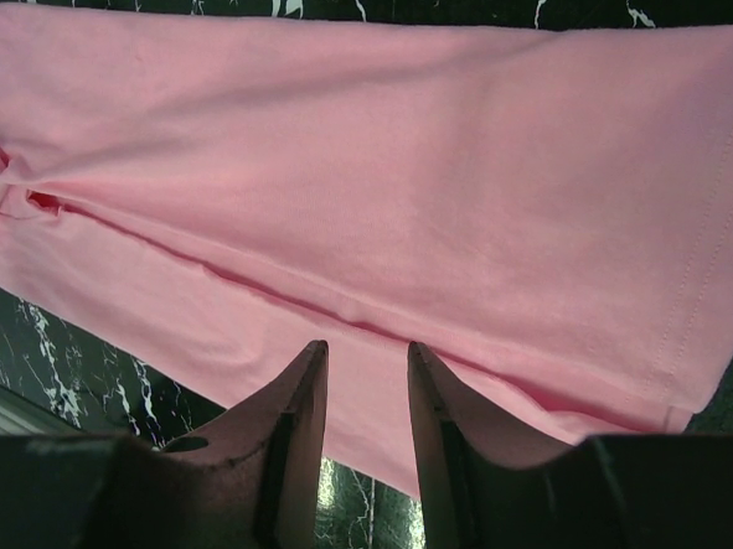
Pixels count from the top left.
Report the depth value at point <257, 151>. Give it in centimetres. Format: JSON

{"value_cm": 24.2}

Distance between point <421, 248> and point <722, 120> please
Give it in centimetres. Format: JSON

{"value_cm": 11.7}

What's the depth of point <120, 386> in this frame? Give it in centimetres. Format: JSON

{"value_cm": 40.9}

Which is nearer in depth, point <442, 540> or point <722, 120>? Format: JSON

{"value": "point <442, 540>"}

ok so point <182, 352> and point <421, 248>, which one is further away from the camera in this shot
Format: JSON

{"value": "point <182, 352>"}

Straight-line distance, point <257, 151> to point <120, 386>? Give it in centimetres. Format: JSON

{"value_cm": 27.5}

